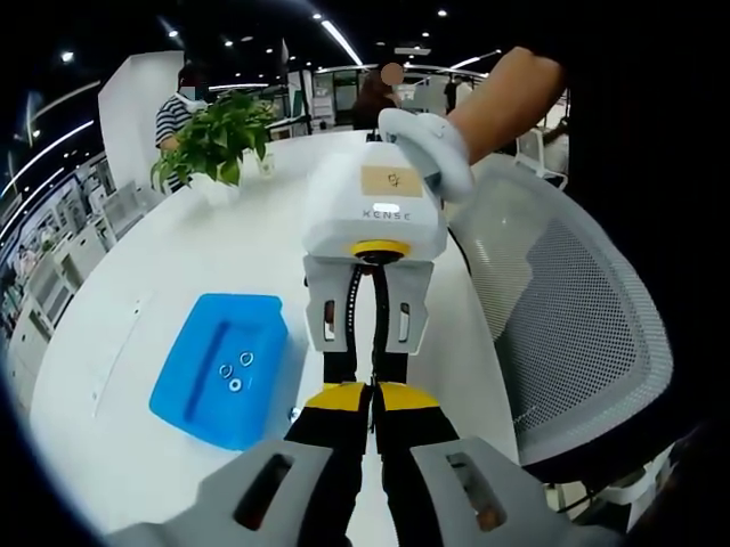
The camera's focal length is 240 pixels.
- Point column 258, row 129 is it farther from camera than point column 575, row 237?
- Yes.
- Point column 341, row 179 is it farther from camera than point column 329, row 123?
- No.
- Point column 419, row 245 is it farther from camera than point column 270, row 308?
- No.
